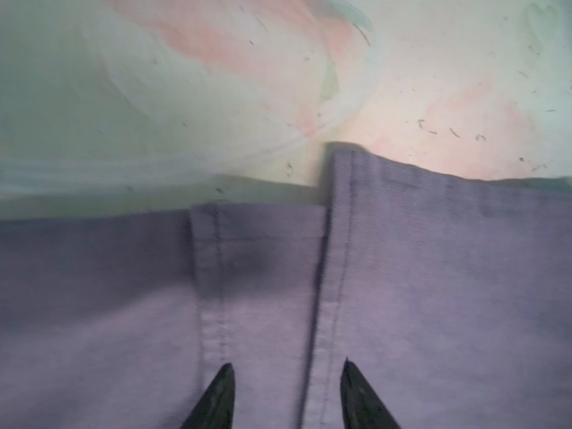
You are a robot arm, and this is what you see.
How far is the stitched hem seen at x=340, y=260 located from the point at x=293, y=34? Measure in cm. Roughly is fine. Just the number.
14
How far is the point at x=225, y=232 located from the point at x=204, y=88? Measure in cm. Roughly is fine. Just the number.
8
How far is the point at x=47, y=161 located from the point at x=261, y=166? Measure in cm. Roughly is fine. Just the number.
12
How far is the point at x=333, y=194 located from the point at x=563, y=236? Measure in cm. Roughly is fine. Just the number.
22
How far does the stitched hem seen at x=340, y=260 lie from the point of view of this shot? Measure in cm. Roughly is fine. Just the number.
16
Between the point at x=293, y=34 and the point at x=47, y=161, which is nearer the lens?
point at x=47, y=161
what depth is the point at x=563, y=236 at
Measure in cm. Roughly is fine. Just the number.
21
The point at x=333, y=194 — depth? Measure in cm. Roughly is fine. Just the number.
16
